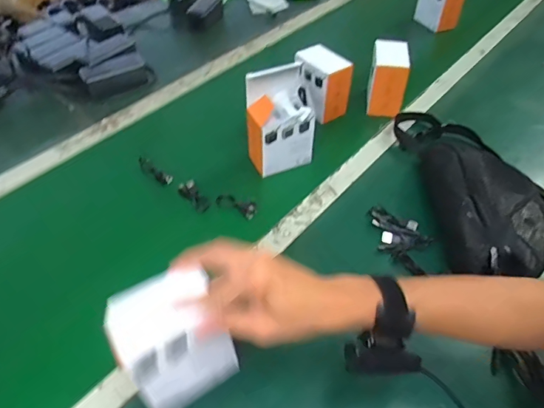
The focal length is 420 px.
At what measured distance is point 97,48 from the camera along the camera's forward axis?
0.963 m

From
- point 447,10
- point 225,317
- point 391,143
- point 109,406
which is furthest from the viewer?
point 447,10

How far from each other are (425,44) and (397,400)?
3.785ft

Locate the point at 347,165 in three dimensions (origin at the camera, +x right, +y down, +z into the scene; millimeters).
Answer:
(134, -69, 755)

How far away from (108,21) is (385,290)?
38.77 inches

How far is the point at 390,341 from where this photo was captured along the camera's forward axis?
1.363 ft

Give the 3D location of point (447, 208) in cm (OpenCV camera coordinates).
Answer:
(25.8, 0.7, 62.9)

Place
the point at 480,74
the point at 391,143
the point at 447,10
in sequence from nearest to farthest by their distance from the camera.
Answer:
the point at 391,143, the point at 480,74, the point at 447,10

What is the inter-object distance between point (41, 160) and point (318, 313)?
633mm

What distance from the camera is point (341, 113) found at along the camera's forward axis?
33.38 inches

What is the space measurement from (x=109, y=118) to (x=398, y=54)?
597mm

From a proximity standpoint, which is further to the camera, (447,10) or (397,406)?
(447,10)

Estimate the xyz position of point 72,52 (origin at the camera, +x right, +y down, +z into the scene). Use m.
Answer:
(-0.431, -0.327, 0.913)

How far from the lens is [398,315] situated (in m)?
0.409

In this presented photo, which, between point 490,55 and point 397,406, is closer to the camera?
point 397,406

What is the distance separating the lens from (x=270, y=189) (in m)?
0.846

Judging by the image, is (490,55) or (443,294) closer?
(443,294)

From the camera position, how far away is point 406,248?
24.72 inches

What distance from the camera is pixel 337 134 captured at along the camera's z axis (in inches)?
35.31

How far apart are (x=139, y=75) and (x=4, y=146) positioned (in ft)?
1.002

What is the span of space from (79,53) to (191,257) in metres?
0.741

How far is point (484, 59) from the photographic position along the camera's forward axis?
0.938 m

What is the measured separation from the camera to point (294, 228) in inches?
26.07
